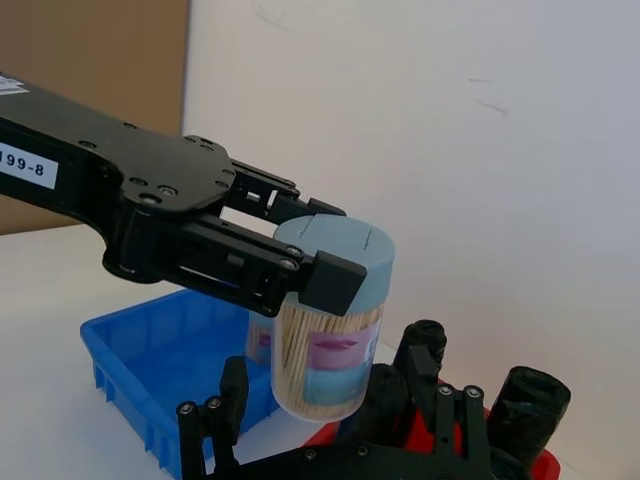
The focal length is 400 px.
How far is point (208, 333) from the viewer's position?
0.52m

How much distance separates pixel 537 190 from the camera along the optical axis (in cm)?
41.9

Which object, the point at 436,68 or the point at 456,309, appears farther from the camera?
the point at 456,309

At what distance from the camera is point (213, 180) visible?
153 millimetres

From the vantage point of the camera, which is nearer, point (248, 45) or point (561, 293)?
point (561, 293)

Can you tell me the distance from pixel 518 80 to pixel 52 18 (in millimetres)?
643

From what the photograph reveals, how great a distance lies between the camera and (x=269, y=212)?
185 mm

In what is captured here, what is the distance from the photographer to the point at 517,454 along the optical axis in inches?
12.41

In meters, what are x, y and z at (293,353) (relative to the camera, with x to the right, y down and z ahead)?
(-0.010, 0.046, 0.160)

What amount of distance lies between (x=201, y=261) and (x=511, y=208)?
40.2 cm

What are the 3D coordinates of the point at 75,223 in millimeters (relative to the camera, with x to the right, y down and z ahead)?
(-439, -31, 707)

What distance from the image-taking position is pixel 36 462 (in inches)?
13.34

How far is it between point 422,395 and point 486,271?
38.3 cm

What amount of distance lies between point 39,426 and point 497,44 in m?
0.60

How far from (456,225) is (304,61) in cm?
32.8

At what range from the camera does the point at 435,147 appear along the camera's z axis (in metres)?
0.48

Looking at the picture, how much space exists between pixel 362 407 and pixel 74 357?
1.156 feet

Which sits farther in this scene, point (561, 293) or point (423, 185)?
point (423, 185)

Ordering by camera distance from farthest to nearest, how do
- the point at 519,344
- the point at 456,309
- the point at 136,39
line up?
the point at 136,39 → the point at 456,309 → the point at 519,344

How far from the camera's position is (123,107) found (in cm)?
70.1

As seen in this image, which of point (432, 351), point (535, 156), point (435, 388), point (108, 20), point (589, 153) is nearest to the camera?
point (435, 388)

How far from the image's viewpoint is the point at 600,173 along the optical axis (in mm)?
380

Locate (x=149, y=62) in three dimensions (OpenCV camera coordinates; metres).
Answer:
(-0.303, -0.320, 0.702)
